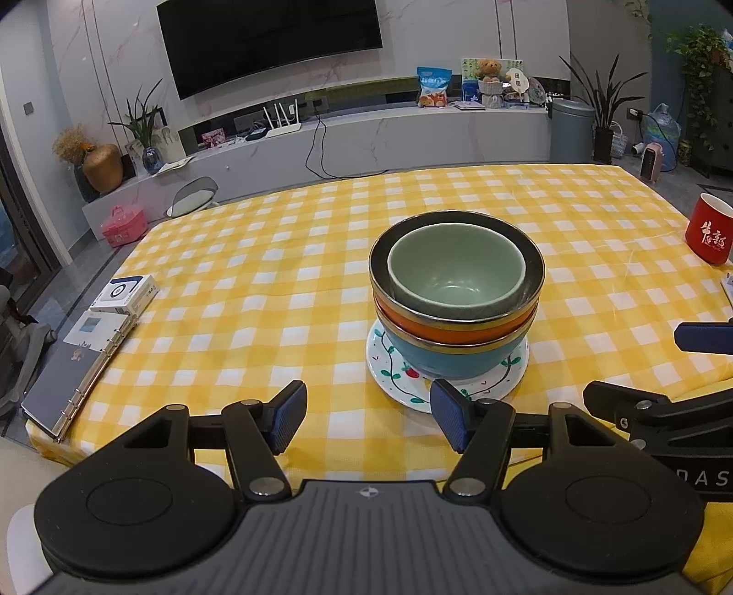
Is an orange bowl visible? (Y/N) Y.
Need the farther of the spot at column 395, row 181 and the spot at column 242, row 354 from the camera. spot at column 395, row 181
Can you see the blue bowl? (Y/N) Y.
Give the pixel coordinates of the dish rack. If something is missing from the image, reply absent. absent
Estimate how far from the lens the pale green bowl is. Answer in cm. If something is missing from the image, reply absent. 25.2
